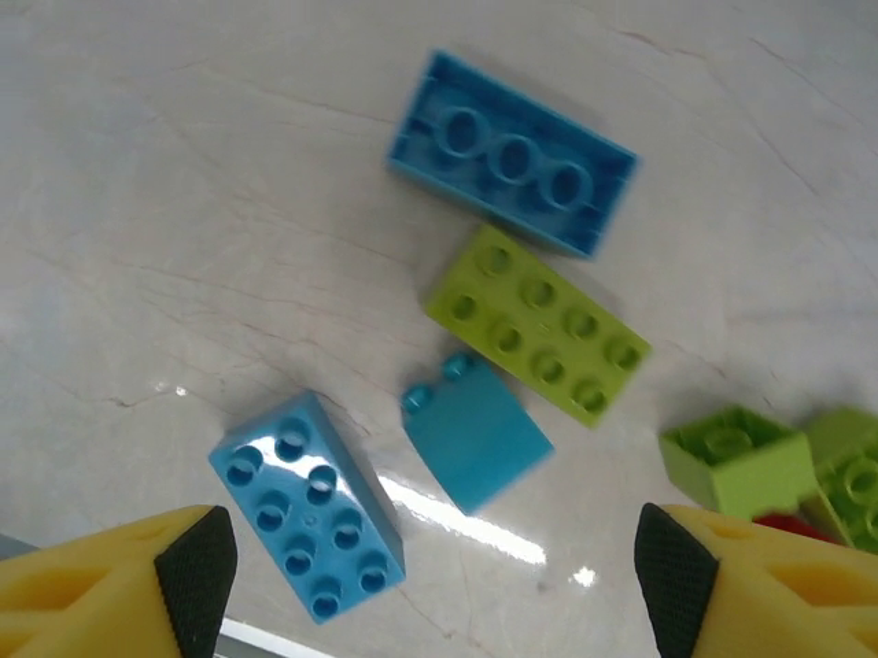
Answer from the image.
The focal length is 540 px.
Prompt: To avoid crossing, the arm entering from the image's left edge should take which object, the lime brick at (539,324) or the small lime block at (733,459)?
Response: the lime brick

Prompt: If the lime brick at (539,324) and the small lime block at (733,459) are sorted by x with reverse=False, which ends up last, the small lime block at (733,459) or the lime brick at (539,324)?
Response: the small lime block

